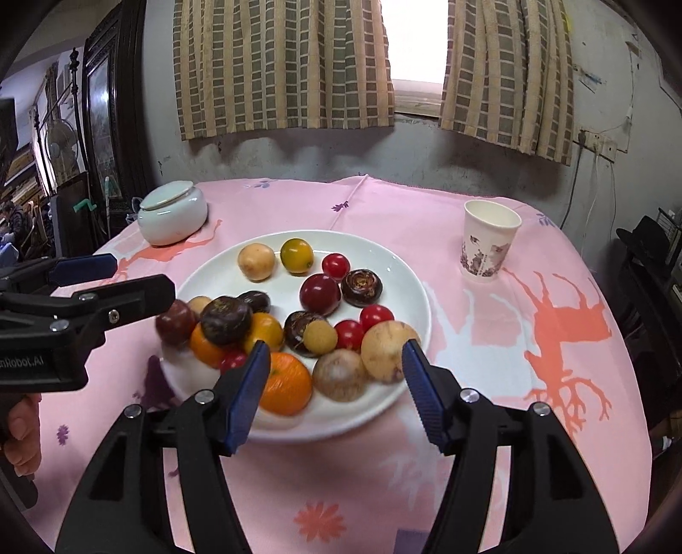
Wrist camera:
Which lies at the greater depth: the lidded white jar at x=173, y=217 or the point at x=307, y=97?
the point at x=307, y=97
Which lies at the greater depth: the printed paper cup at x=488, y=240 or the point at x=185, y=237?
the point at x=185, y=237
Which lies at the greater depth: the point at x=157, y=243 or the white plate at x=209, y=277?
the point at x=157, y=243
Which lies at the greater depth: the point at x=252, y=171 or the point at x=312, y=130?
the point at x=252, y=171
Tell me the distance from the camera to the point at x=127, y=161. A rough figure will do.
93 centimetres
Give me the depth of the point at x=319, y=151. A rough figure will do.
91 centimetres
